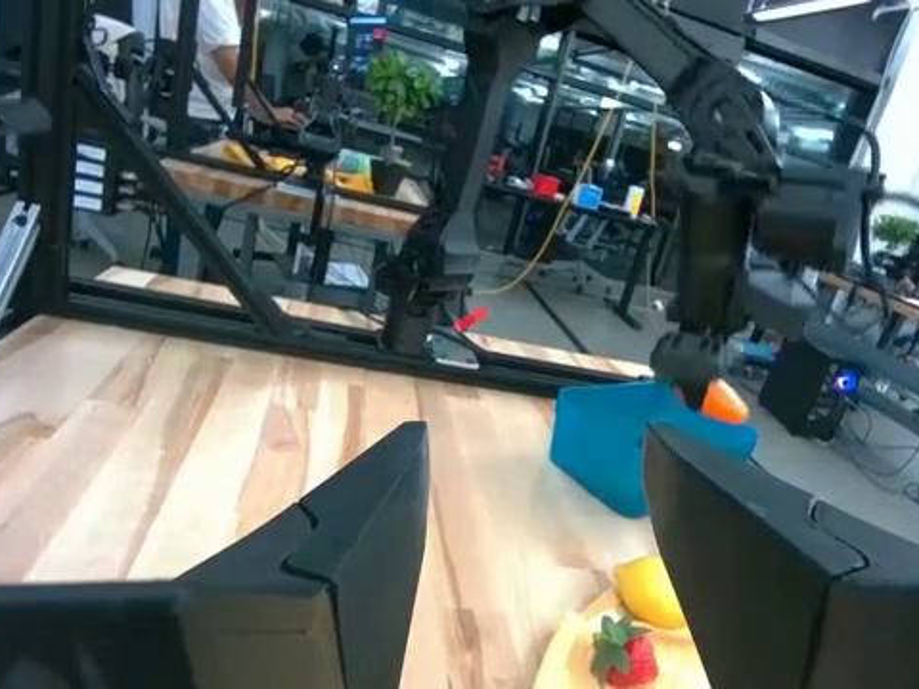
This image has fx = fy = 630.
If you push the blue tupperware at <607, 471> sideways from its left side, as seen from the camera, does it move away from the gripper or toward the gripper? Away from the gripper
Suppose scene points in front of the lens get negative z values. Which object's z is the maximum of the two, the blue tupperware or the red strawberry at <630, 657>? The red strawberry
Would a student be correct in claiming the camera is closer to the blue tupperware than to the red strawberry at <630, 657>? No
If the arm reached for the image centre instead of the lemon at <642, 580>, which way would it be off from the lemon, left or right? Left
Should an alarm that triggers when the blue tupperware is right of the gripper in the camera view stay silent? No
